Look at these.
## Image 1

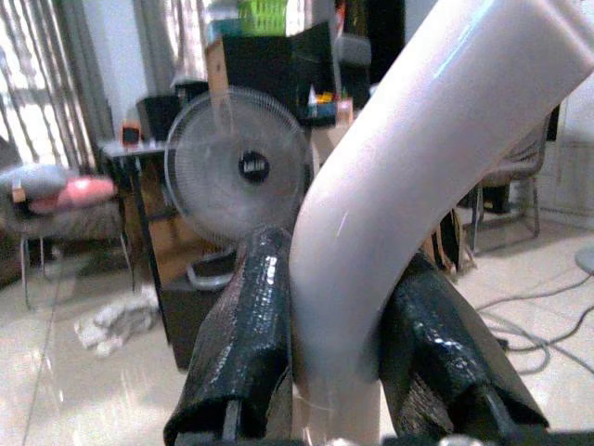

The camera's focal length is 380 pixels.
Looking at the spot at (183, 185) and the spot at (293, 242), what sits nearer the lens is the spot at (293, 242).
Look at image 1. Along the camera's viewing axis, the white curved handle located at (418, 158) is 5.9 centimetres out.
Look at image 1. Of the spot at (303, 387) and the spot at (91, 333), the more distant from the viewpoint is the spot at (91, 333).
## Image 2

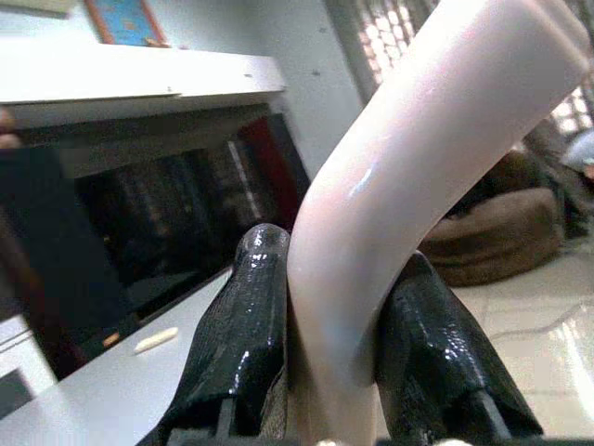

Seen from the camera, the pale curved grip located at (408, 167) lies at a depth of 6.2 centimetres.
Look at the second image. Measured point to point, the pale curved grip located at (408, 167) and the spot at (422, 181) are 0.3 centimetres apart.
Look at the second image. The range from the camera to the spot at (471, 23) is 5.9 centimetres.
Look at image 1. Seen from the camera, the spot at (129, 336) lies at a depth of 127.1 centimetres.
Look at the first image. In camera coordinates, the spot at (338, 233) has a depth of 6.3 centimetres.
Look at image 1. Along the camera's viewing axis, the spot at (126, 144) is 118.7 centimetres out.
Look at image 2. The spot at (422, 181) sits 6.3 centimetres from the camera.
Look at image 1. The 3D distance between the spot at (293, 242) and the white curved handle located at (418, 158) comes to 2.7 centimetres.
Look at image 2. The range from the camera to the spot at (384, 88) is 6.7 centimetres.
